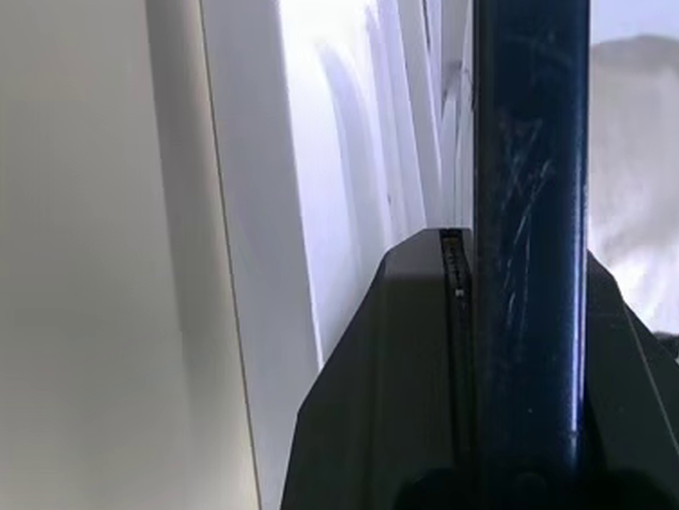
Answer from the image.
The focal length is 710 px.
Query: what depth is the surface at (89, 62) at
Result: about 12.3 cm
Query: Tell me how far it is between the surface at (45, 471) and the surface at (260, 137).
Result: about 7.6 cm
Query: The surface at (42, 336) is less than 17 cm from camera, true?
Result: yes
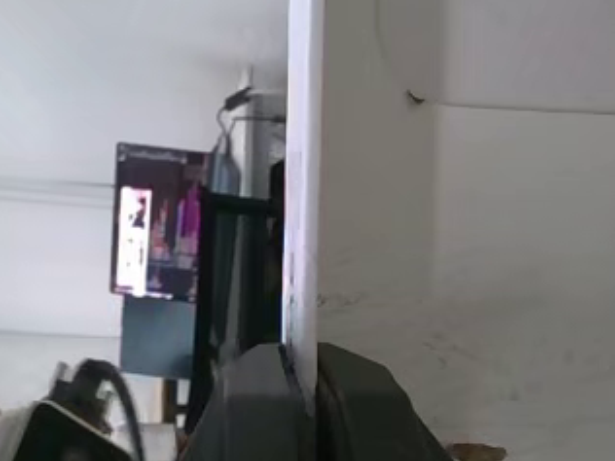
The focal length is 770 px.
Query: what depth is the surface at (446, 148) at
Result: about 12.3 cm
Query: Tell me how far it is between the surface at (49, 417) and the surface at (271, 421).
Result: about 15.7 cm
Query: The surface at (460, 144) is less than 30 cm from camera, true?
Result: yes
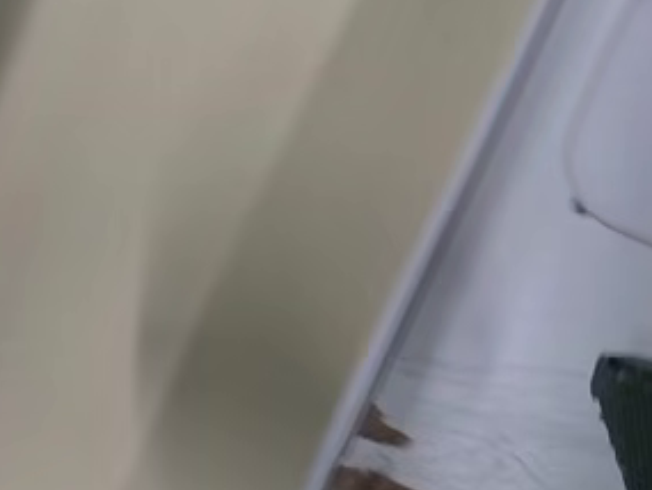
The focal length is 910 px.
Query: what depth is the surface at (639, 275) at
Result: about 13.0 cm
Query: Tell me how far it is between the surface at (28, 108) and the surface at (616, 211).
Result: about 8.5 cm
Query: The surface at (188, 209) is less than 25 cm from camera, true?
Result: yes
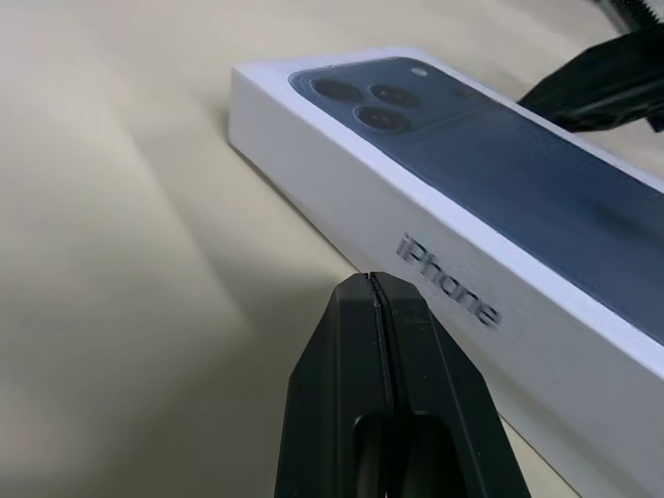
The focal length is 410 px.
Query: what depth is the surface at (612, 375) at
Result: about 7.6 cm
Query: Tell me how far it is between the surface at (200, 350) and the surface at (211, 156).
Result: about 6.3 cm
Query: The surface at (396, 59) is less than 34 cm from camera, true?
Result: yes
